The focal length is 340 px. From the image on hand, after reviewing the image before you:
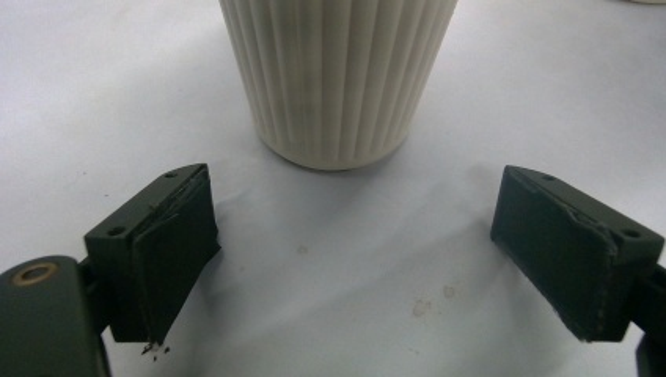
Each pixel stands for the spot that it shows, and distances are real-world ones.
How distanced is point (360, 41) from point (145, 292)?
0.063 m

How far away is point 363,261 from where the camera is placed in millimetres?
99

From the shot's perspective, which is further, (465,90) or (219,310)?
(465,90)

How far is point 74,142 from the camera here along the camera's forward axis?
114 millimetres

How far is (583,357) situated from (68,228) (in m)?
0.149

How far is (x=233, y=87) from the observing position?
0.126 metres

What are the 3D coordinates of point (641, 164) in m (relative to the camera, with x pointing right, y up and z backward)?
(0.106, 0.008, -0.116)

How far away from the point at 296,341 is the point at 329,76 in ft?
0.220

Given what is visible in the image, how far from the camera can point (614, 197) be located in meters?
0.110

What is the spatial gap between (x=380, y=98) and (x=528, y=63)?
0.088 meters

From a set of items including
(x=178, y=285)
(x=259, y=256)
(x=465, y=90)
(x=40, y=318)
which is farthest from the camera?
(x=465, y=90)

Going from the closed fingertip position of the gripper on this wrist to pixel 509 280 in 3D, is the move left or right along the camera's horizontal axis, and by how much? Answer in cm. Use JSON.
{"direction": "right", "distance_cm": 4.1}

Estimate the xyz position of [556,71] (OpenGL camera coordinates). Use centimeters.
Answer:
(8.8, 4.6, -13.4)

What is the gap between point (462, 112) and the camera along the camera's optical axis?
12.4cm

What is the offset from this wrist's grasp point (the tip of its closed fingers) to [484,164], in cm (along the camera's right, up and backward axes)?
(4.1, 1.0, -0.3)

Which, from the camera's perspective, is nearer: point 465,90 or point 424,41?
point 424,41

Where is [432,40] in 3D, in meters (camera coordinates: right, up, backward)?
(0.023, 0.034, -0.077)

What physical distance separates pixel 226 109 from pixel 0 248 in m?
0.077

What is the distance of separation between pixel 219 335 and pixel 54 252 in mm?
55

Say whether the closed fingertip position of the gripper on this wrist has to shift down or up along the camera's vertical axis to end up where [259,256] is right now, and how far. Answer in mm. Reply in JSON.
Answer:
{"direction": "down", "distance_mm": 18}

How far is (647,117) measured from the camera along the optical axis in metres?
0.125

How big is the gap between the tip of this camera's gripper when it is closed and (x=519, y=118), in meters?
0.065

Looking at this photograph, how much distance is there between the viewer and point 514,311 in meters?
0.094

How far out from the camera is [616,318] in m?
0.061

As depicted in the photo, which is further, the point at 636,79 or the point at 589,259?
the point at 636,79

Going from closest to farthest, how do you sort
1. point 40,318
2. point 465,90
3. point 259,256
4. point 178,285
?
1. point 40,318
2. point 178,285
3. point 259,256
4. point 465,90

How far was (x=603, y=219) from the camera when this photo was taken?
0.063 m
